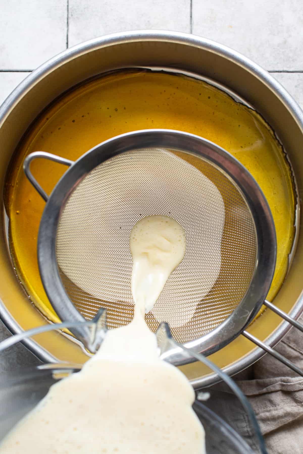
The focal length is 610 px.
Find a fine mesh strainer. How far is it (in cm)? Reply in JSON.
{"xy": [168, 191], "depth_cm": 42.4}
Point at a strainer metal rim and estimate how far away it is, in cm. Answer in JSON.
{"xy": [188, 147], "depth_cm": 38.6}
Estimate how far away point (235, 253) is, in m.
0.419
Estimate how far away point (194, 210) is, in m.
0.426
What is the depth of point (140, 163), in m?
0.412
